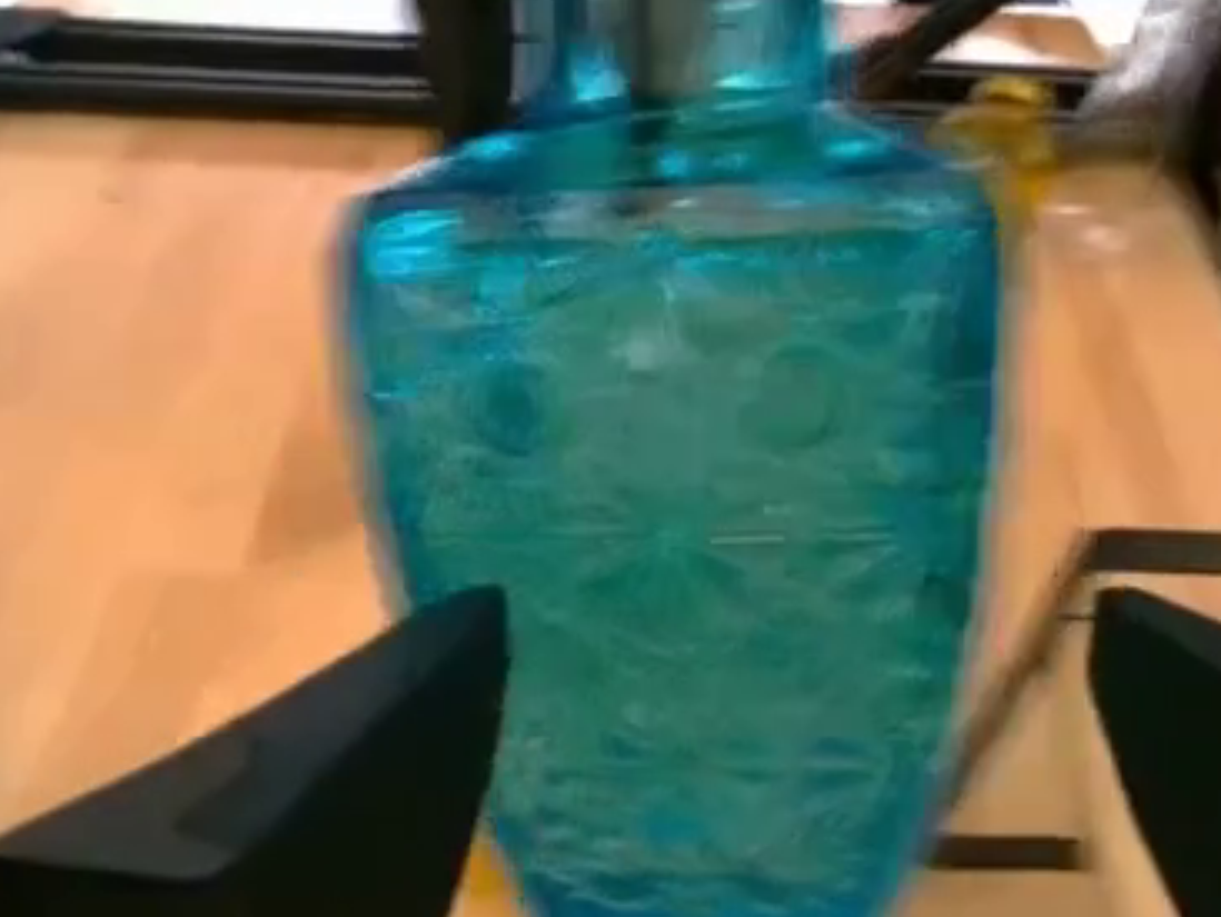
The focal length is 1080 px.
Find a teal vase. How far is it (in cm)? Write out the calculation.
Location: (672, 278)
Edge pixels: (361, 405), (989, 405)
Size in pixels = 989 − 361 = 628 px
Real size ≈ 6.2 cm
Depth = focal length × real size / size in pixels = 1080 × 6.2 / 628 = 10.7 cm
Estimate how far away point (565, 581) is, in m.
0.114
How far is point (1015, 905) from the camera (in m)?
0.359
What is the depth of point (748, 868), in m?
0.133
